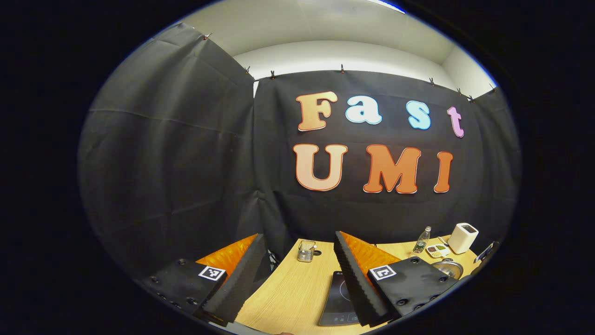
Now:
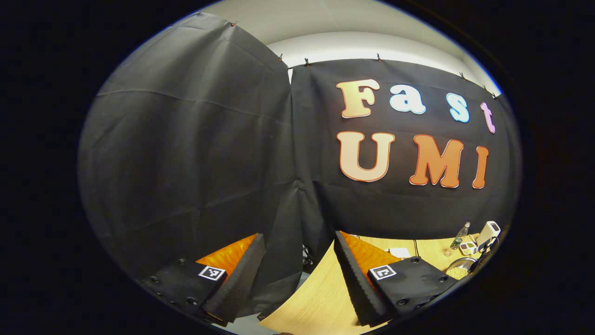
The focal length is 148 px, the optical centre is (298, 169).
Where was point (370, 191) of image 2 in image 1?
[326, 199]
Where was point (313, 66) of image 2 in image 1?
[278, 78]
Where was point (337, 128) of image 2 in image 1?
[294, 141]
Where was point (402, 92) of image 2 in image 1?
[360, 103]
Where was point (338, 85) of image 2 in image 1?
[298, 99]
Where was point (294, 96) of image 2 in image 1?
[256, 110]
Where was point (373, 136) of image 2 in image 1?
[327, 147]
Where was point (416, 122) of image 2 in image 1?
[371, 132]
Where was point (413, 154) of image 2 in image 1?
[366, 164]
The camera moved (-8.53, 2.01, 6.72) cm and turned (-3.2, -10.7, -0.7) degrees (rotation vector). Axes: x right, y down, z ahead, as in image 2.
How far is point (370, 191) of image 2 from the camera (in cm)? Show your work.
Match in image 1: (326, 199)
Lens distortion: too large to triangulate
Depth by eye ≈ 76.5 cm
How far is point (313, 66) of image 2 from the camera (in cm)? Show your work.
Match in image 1: (278, 78)
Lens distortion: too large to triangulate
Depth by eye ≈ 83.5 cm
